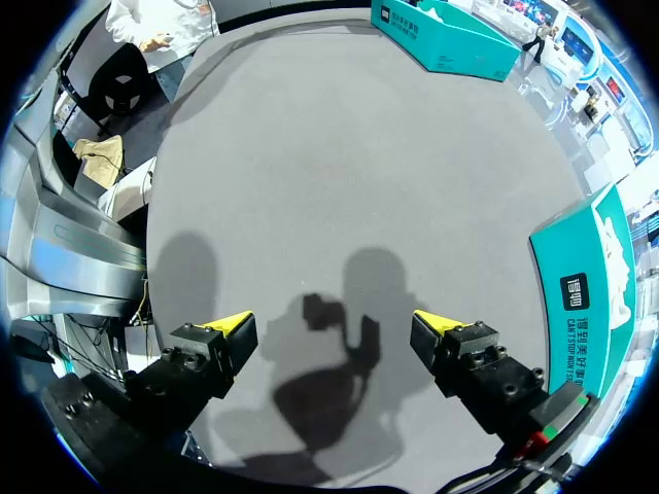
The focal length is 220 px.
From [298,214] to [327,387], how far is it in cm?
21.6

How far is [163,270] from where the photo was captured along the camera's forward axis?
0.254 metres

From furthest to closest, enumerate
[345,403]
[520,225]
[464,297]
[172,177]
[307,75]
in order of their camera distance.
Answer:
[307,75], [172,177], [520,225], [464,297], [345,403]

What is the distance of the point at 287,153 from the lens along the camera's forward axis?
0.296 metres

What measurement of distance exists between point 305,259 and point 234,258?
9.3cm

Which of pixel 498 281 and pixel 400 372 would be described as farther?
pixel 498 281

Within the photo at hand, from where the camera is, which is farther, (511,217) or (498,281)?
(511,217)

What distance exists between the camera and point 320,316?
0.236m

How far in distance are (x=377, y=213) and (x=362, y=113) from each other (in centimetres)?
18.0

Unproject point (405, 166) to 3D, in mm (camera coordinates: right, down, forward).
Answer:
(100, -101, 285)

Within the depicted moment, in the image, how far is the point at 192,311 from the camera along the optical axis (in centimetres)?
23.8

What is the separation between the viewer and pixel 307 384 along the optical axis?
8.39 inches

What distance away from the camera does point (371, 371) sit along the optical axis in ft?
0.709

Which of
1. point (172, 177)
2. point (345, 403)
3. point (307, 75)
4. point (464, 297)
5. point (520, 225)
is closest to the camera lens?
point (345, 403)

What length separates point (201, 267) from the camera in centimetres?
25.5

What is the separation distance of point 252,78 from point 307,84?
0.140 meters

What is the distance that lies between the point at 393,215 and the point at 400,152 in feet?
0.334

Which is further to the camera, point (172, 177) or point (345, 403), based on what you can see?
point (172, 177)

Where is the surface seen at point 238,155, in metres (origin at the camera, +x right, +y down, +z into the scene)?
(-0.149, -0.127, 0.300)

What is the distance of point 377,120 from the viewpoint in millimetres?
310

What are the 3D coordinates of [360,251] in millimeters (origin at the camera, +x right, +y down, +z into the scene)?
(31, 17, 255)

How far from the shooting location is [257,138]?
30.7 cm

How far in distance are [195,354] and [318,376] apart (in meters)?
0.197
